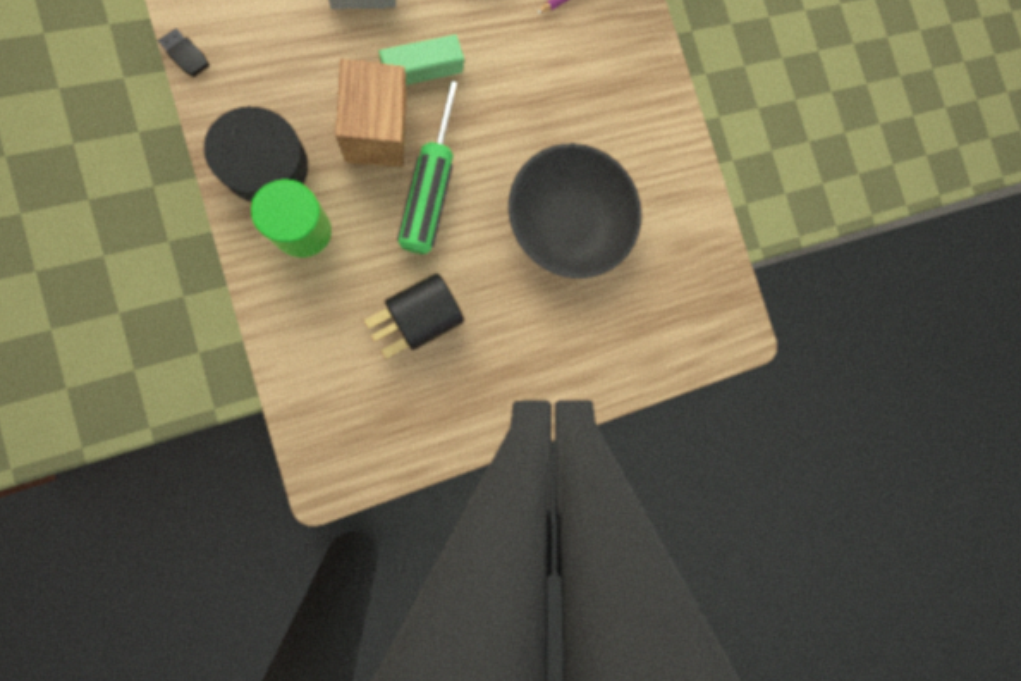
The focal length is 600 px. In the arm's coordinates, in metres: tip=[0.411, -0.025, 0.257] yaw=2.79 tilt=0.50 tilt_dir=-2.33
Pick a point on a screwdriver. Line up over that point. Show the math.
Screwdriver: pixel (427, 191)
Where the gripper would land: (464, 385)
Offset right in the picture ~ -0.026 m
Offset up in the picture ~ 0.124 m
Picture right, in the arm's axes = (cos(yaw), sin(yaw)) = (cos(2.79), sin(2.79)) = (-0.939, 0.344)
Picture up, in the arm's axes = (-sin(yaw), cos(yaw)) = (-0.344, -0.939)
Move = offset right * picture right + offset up * picture up = -0.026 * (-0.939, 0.344) + 0.124 * (-0.344, -0.939) = (-0.018, -0.125) m
New position = tip + move = (0.411, -0.025) + (-0.018, -0.125) = (0.393, -0.150) m
Length of the move = sqrt((-0.018)**2 + (-0.125)**2) = 0.126 m
Lined up before the move (within 0.02 m)? 0.126 >= 0.02, so no
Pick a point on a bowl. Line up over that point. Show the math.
Bowl: pixel (574, 210)
Where the gripper would land: (464, 385)
Offset right in the picture ~ 0.076 m
Offset up in the picture ~ 0.123 m
Picture right, in the arm's axes = (cos(yaw), sin(yaw)) = (cos(2.79), sin(2.79)) = (-0.939, 0.344)
Picture up, in the arm's axes = (-sin(yaw), cos(yaw)) = (-0.344, -0.939)
Move = offset right * picture right + offset up * picture up = 0.076 * (-0.939, 0.344) + 0.123 * (-0.344, -0.939) = (-0.114, -0.089) m
New position = tip + move = (0.411, -0.025) + (-0.114, -0.089) = (0.297, -0.114) m
Length of the move = sqrt((-0.114)**2 + (-0.089)**2) = 0.145 m
Lined up before the move (within 0.02 m)? 0.145 >= 0.02, so no
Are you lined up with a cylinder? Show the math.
Cylinder: pixel (291, 219)
Where the gripper would land: (464, 385)
Offset right in the picture ~ -0.101 m
Offset up in the picture ~ 0.096 m
Picture right, in the arm's axes = (cos(yaw), sin(yaw)) = (cos(2.79), sin(2.79)) = (-0.939, 0.344)
Picture up, in the arm's axes = (-sin(yaw), cos(yaw)) = (-0.344, -0.939)
Move = offset right * picture right + offset up * picture up = -0.101 * (-0.939, 0.344) + 0.096 * (-0.344, -0.939) = (0.062, -0.125) m
New position = tip + move = (0.411, -0.025) + (0.062, -0.125) = (0.473, -0.150) m
Length of the move = sqrt(0.062**2 + (-0.125)**2) = 0.140 m
Lined up (within 0.02 m)? 0.140 >= 0.02, so no
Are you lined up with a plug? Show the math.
Plug: pixel (418, 315)
Where the gripper would land: (464, 385)
Offset right in the picture ~ -0.031 m
Offset up in the picture ~ 0.044 m
Picture right, in the arm's axes = (cos(yaw), sin(yaw)) = (cos(2.79), sin(2.79)) = (-0.939, 0.344)
Picture up, in the arm's axes = (-sin(yaw), cos(yaw)) = (-0.344, -0.939)
Move = offset right * picture right + offset up * picture up = -0.031 * (-0.939, 0.344) + 0.044 * (-0.344, -0.939) = (0.014, -0.052) m
New position = tip + move = (0.411, -0.025) + (0.014, -0.052) = (0.425, -0.077) m
Length of the move = sqrt(0.014**2 + (-0.052)**2) = 0.054 m
Lined up (within 0.02 m)? 0.054 >= 0.02, so no
